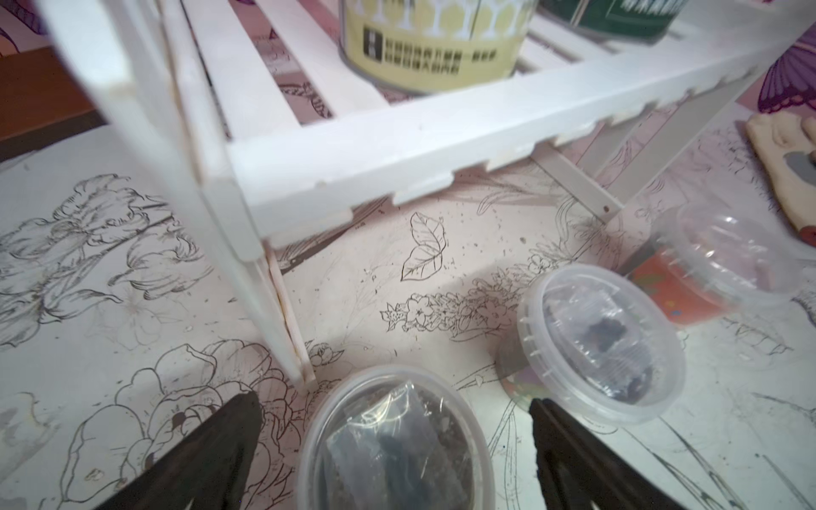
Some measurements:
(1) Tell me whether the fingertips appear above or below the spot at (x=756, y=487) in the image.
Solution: above
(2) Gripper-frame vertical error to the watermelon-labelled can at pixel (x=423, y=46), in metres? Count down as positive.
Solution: -0.101
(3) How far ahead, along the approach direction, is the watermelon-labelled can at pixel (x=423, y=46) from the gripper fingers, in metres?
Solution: 0.043
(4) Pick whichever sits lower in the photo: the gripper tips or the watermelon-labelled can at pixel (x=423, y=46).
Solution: the gripper tips
